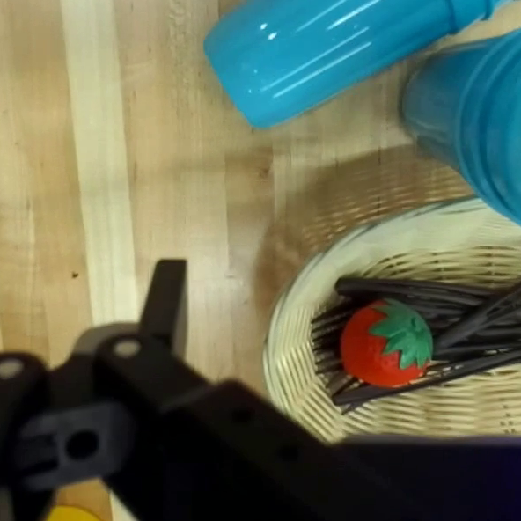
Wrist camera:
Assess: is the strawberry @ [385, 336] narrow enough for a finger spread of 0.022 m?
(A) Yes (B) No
B
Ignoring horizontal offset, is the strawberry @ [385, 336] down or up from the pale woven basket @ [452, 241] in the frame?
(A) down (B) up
A
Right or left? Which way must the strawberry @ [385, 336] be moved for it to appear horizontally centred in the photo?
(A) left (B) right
A
